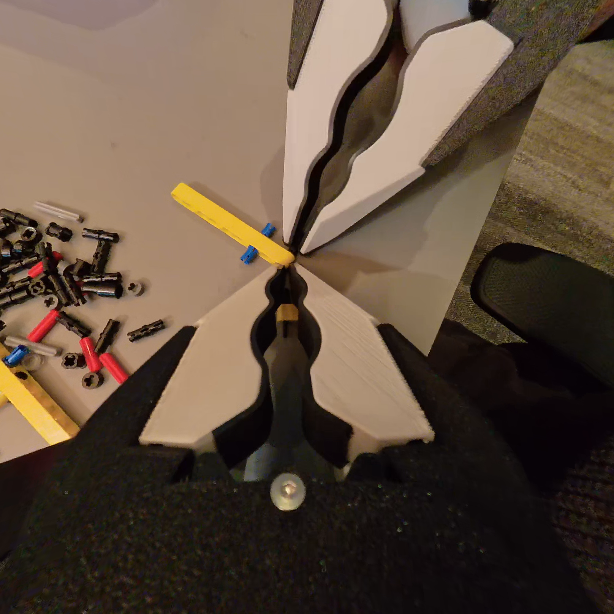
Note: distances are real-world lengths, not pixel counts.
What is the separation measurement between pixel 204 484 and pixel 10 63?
251 mm

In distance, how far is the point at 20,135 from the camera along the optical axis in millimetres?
152

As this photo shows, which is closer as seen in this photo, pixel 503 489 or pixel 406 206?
pixel 503 489

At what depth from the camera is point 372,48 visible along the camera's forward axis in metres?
0.104

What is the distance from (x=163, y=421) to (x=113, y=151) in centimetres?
16.0

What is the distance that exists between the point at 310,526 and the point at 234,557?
12 mm

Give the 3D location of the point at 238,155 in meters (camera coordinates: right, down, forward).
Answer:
(-0.038, -0.084, 0.164)

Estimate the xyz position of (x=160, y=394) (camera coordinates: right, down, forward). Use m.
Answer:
(-0.035, 0.021, 0.072)

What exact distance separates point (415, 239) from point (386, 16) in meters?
0.094

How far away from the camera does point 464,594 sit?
44 mm

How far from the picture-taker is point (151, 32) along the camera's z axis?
0.173 m

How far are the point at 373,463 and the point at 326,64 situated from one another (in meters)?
0.129

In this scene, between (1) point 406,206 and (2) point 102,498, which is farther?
(1) point 406,206

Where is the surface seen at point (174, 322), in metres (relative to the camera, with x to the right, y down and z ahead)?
(-0.064, 0.007, 0.143)

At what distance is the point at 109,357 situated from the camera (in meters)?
0.134

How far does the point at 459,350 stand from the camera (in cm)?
28.7

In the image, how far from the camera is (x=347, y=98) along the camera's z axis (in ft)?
0.392

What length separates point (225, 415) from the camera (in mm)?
68

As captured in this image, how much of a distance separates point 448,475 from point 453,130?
0.106 meters

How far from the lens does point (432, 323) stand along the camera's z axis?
0.157 meters
